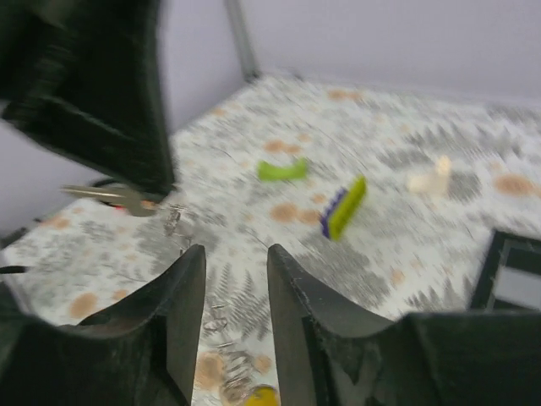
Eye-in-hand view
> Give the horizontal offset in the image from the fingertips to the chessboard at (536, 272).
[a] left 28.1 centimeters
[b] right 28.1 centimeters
[b]
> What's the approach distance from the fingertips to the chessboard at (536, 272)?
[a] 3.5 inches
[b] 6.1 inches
[a]
